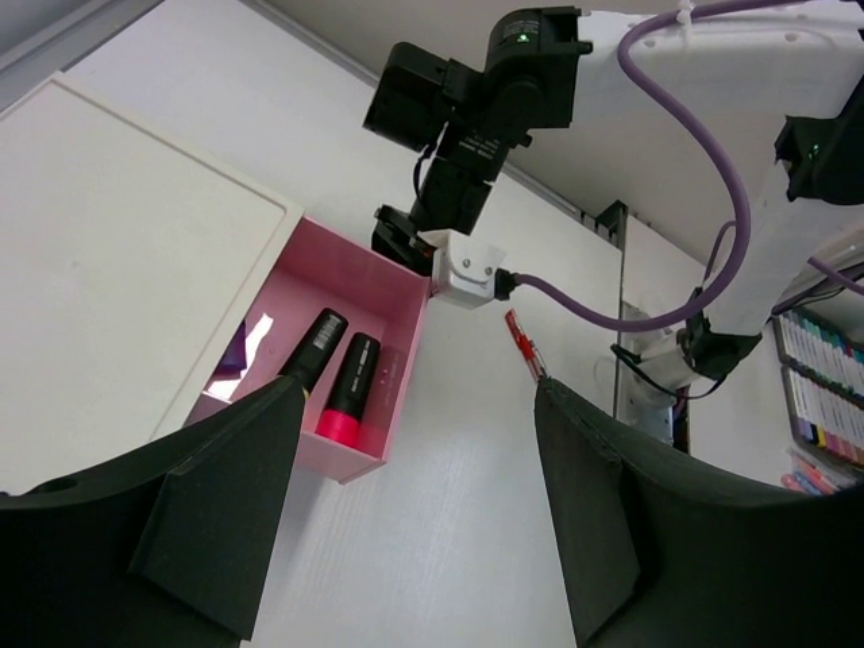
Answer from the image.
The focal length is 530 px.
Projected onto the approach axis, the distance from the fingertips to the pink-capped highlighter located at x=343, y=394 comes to 12.9 centimeters.
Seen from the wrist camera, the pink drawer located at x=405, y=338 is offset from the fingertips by 1.5 centimeters to the left.
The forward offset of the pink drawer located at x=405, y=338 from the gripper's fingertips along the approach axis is 15.9 centimeters.
